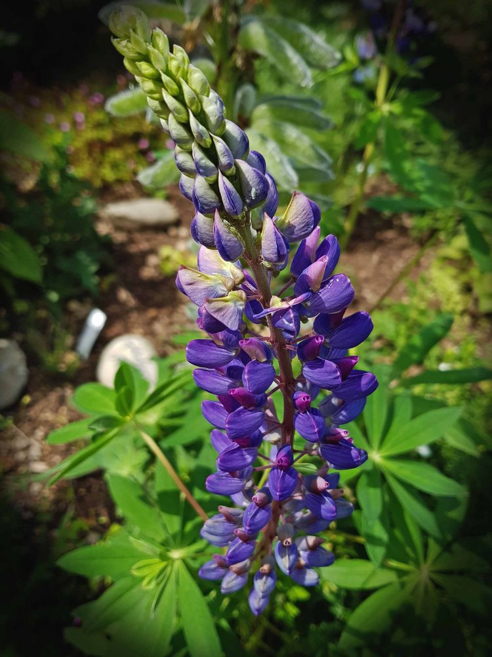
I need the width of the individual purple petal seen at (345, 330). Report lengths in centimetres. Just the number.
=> 0.8
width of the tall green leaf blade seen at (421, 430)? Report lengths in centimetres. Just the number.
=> 1.2
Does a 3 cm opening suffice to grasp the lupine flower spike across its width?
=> no
